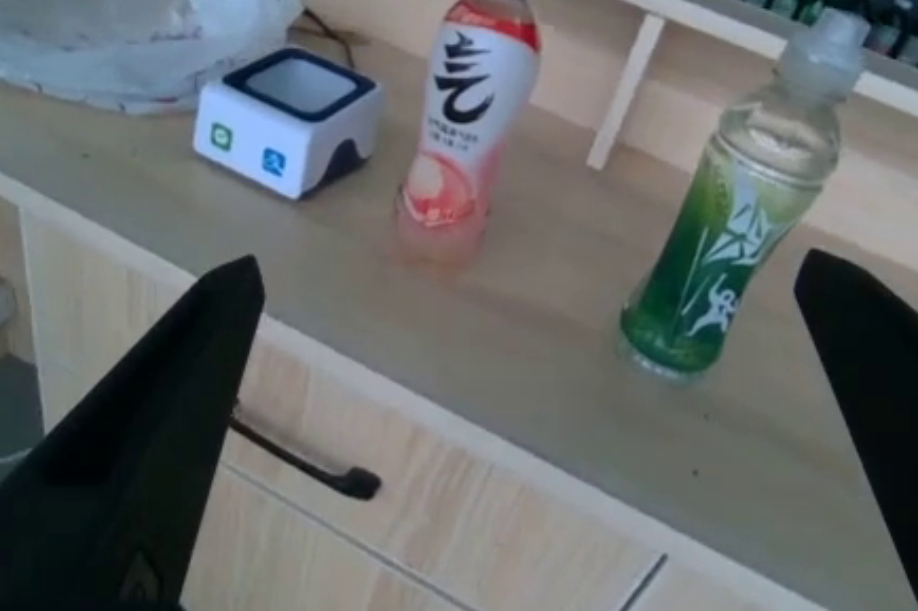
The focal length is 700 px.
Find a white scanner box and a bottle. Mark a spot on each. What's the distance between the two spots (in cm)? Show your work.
White scanner box: pixel (286, 123), depth ≈ 48.1 cm
Bottle: pixel (770, 155), depth ≈ 35.8 cm
Gap across the image ≈ 29.0 cm
Depth gap = 48.1 − 35.8 = 12.3 cm
Total distance = √(gap across the image² + depth gap²) = √(29.0² + 12.3²) = 31.5 cm
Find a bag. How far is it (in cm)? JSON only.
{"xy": [102, 15], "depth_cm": 68.2}
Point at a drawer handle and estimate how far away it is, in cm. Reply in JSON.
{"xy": [356, 483], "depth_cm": 42.8}
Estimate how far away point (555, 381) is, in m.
0.430
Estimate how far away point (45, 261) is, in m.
0.468
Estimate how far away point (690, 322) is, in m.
0.415
